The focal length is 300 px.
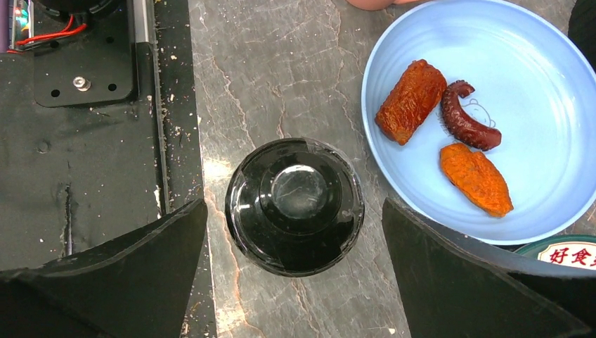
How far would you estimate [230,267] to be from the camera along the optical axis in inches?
8.63

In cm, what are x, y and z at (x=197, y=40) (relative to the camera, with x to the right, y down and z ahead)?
(-8.3, -10.8, 25.1)

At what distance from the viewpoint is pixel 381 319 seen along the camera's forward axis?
0.220 metres

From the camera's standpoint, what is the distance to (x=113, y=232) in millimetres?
214

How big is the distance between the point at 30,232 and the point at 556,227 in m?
0.369

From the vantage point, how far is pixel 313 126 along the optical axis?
0.801 feet

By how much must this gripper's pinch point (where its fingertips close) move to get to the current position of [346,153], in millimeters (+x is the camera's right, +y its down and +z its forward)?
(41, -30, 93)

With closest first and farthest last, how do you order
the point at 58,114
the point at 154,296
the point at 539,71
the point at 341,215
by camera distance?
1. the point at 154,296
2. the point at 341,215
3. the point at 58,114
4. the point at 539,71

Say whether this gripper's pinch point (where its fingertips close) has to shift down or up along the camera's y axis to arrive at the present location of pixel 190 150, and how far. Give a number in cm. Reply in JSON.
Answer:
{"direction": "up", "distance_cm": 3.3}

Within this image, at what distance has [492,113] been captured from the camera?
253mm

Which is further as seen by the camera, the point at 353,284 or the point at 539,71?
the point at 539,71

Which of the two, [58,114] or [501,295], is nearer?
[501,295]

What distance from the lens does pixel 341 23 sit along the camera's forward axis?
265mm

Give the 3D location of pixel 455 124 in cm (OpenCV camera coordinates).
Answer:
(12.4, -3.6, 23.5)

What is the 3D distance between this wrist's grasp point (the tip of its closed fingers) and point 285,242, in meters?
0.039

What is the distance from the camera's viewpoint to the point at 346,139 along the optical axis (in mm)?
244

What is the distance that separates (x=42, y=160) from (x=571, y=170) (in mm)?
400

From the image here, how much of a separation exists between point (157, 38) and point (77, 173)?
0.411ft

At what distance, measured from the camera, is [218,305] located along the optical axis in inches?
8.41

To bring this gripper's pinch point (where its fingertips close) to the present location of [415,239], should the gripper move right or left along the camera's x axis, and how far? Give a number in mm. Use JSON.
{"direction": "right", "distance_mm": 43}

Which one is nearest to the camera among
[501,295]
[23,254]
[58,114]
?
[501,295]

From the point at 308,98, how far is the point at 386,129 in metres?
0.068

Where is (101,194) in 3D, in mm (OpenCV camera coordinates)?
(-141, 18, 218)

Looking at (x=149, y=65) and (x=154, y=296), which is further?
(x=149, y=65)

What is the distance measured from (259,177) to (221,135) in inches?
5.27

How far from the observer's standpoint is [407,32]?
24.9cm

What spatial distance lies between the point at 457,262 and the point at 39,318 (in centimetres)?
9.3
